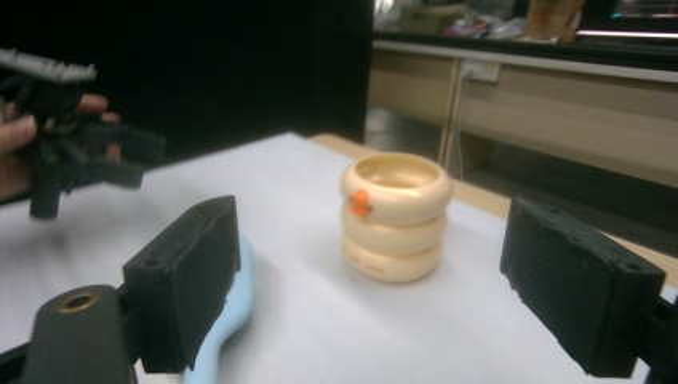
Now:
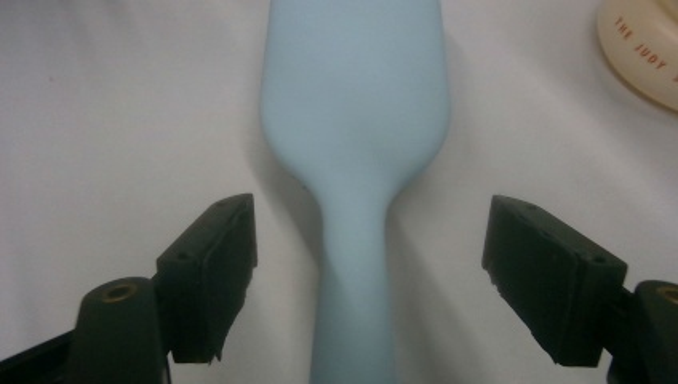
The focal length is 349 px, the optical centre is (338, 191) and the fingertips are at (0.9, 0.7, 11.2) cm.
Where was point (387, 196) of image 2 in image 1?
[220, 337]
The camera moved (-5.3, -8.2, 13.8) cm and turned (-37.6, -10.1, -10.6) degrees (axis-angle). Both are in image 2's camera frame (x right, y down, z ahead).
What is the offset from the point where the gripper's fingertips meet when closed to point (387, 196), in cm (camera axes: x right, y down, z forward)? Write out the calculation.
Same point in image 1: (220, 337)
Lens distortion: small
Without the rotation = (220, 337) rotated by (37.6, 10.1, 10.6) degrees = (288, 81)
Disparity in y = 81 - 196 = -115 px
Pixels from centre = 81 - 191 = -110 px
Depth = (focal length · move down - pixels from centre · move ahead) / disparity = (349 · (-8.2) - (-110) · 13.8) / (-115) = (-2861.8 - (-1518)) / (-115) = -1343.8 / (-115) = 11.7 cm
Right of the camera = (x - centre x) · depth / focal length = (387 - 338) · 11.7 / 349 = 1.6 cm
Down from the camera = (y - centre y) · depth / focal length = (196 - 191) · 11.7 / 349 = 0.2 cm
Offset = (right, down, depth) - fingertips = (1.6, 0.2, 11.7) - (0.9, 0.7, 11.2) = (0.7, -0.5, 0.5) cm
Is that point where the fingertips would close? maybe
